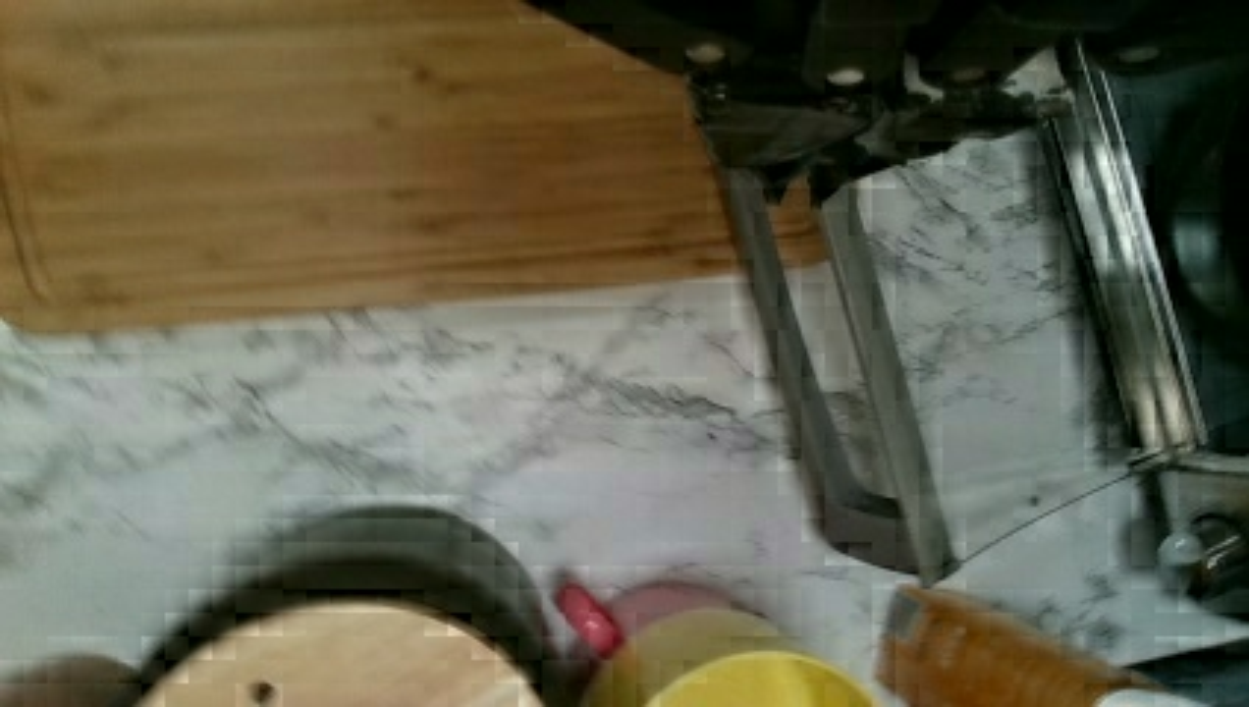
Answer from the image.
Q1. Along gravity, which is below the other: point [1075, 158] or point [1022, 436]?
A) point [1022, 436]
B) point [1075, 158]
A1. A

